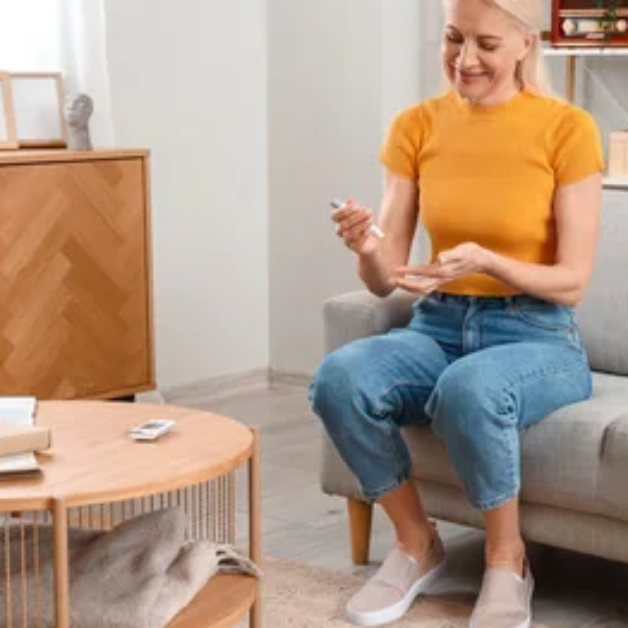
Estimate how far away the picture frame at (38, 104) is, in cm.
438.3
